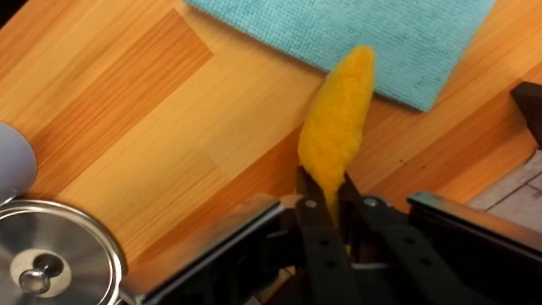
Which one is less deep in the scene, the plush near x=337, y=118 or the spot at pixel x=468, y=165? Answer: That's the plush near x=337, y=118.
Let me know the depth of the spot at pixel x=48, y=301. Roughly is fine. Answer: It's about 22 centimeters away.
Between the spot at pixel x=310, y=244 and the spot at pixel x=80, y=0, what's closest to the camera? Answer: the spot at pixel x=310, y=244
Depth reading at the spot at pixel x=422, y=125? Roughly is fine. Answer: Estimated at 20 centimeters.
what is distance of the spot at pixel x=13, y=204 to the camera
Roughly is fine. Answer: Its depth is about 20 centimeters.
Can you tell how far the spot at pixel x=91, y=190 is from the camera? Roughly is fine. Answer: Depth: 20 centimeters.
